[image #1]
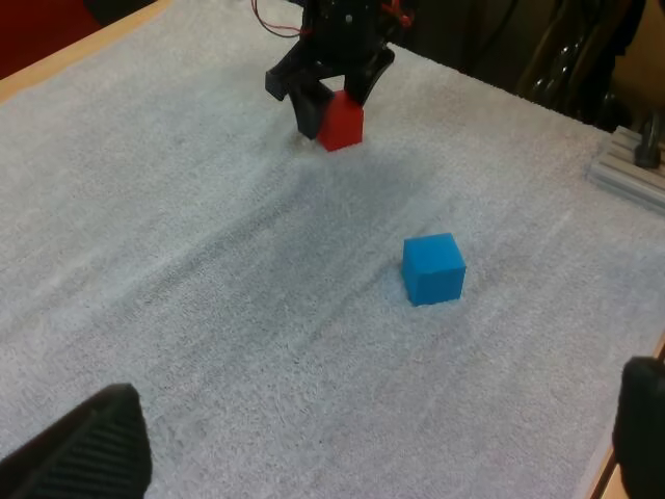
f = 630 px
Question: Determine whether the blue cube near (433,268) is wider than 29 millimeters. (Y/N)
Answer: Y

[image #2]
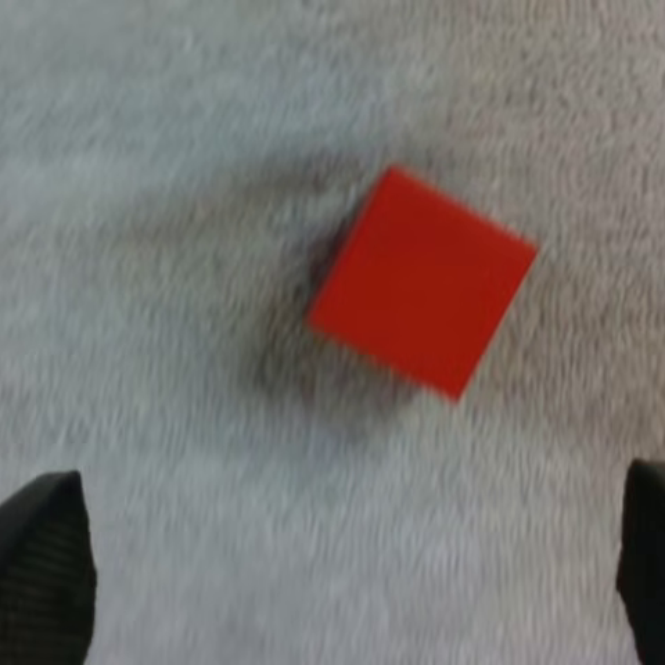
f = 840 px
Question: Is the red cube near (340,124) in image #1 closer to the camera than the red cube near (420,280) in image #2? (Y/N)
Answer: N

